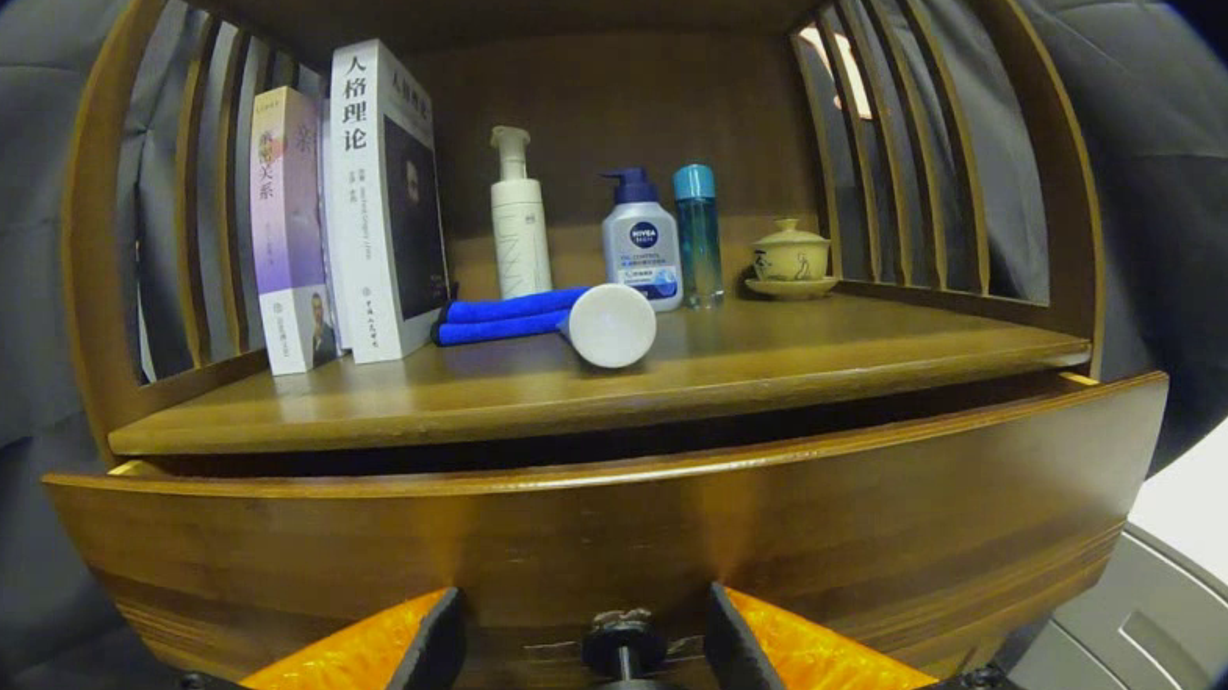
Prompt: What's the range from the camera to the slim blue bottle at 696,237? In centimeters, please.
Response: roughly 41.5 cm

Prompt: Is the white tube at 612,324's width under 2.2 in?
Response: yes

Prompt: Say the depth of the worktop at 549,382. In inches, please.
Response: roughly 8.6 in

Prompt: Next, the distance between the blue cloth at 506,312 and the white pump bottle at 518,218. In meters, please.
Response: roughly 0.110 m

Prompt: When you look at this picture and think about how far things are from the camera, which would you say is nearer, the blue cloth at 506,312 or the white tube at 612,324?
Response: the white tube

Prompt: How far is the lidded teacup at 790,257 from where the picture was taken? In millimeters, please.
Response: roughly 417 mm

